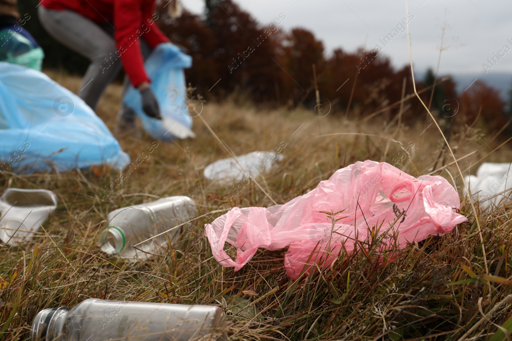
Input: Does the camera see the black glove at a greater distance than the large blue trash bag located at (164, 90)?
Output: no
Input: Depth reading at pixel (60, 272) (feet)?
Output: ~4.0 ft
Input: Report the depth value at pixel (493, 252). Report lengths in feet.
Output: ~3.8 ft
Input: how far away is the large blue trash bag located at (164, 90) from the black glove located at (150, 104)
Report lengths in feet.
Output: ~1.5 ft
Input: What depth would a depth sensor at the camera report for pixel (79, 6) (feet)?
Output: ~7.7 ft
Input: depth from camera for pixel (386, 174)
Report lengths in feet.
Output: ~4.1 ft
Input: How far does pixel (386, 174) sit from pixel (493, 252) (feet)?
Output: ~1.1 ft
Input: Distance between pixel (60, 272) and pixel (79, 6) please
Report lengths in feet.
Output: ~5.4 ft
